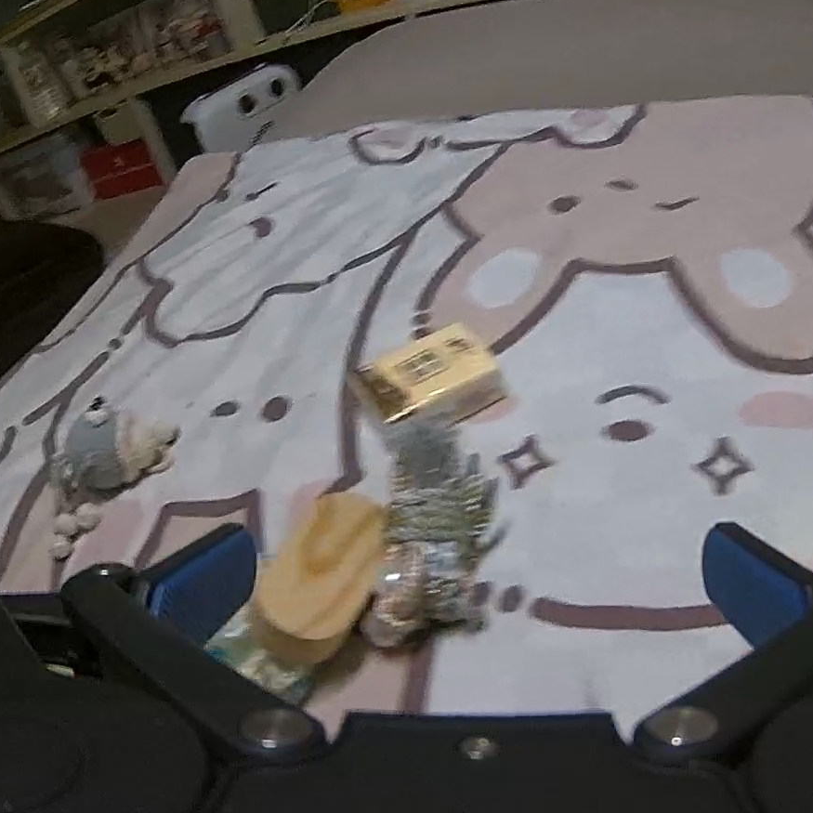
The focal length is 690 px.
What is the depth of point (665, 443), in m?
0.344
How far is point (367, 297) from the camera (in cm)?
49.4
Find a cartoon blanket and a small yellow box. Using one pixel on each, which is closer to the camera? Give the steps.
Cartoon blanket: pixel (668, 272), depth ≈ 44.2 cm
Small yellow box: pixel (447, 373), depth ≈ 38.3 cm
Depths: 38.3 < 44.2
Closer: small yellow box
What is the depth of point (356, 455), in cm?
37.9
